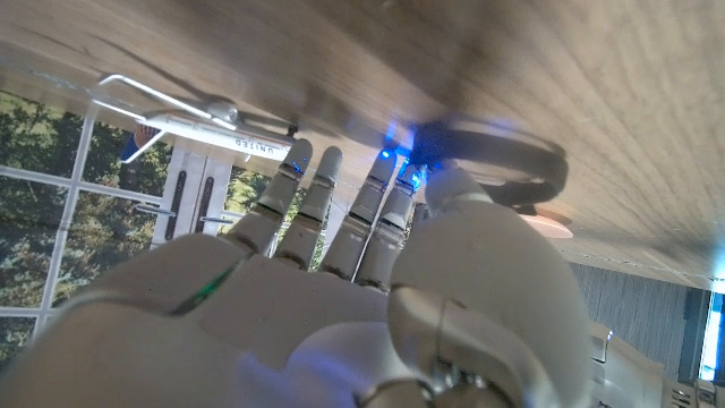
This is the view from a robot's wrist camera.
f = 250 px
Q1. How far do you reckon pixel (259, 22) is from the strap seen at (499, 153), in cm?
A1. 11.4

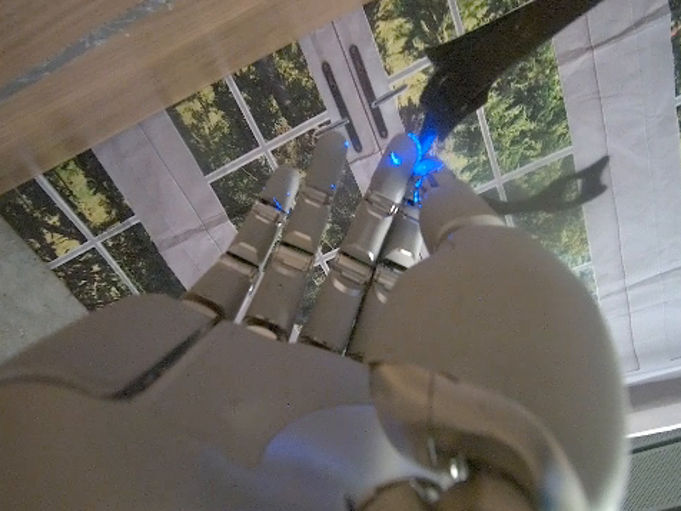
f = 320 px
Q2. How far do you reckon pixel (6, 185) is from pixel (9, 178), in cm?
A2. 5.0

